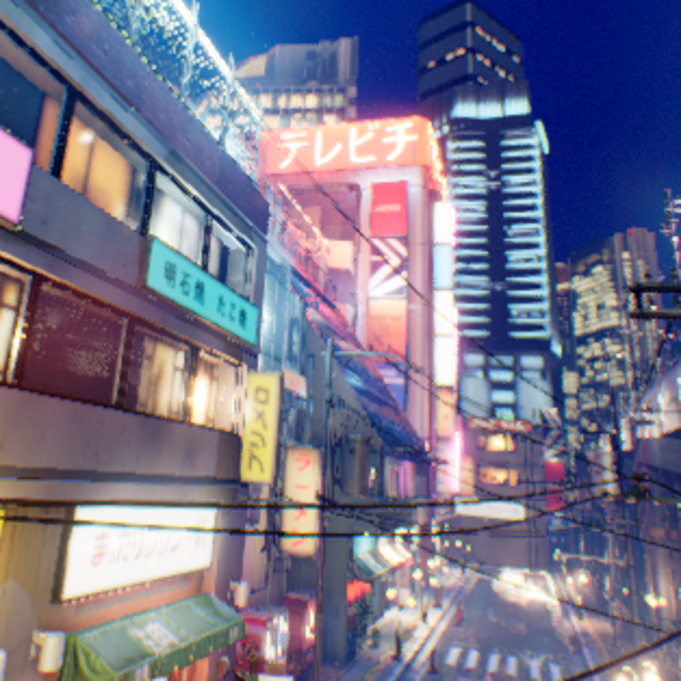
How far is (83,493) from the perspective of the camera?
10476mm

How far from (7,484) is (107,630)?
368cm

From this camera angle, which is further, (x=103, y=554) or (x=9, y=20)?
(x=103, y=554)

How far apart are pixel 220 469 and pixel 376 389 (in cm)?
2407

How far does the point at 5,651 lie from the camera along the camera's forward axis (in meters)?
8.82

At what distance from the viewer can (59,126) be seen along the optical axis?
33.6 feet

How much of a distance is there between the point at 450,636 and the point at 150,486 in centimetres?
2571

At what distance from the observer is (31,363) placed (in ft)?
33.0

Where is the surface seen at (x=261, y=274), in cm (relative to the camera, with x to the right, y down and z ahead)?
(-213, -180, 1792)

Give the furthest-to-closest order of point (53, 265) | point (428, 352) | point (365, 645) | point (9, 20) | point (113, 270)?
point (428, 352) → point (365, 645) → point (113, 270) → point (53, 265) → point (9, 20)

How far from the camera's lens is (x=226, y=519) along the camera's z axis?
631 inches

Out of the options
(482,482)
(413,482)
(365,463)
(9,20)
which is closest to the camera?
(9,20)

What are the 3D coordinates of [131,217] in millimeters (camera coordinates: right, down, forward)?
(-4022, -2355, 12637)

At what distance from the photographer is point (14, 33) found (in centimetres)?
834

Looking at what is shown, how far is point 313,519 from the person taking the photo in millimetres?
24398

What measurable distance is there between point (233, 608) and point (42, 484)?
22.7ft

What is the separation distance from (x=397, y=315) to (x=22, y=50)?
42189mm

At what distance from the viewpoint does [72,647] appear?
34.6ft

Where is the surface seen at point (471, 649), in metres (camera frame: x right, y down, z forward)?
(5.02, 12.29, 32.66)

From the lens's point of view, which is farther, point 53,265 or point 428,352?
point 428,352

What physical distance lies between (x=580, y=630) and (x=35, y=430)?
118ft

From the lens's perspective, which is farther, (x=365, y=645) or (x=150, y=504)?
(x=365, y=645)

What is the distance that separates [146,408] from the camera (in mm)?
13486
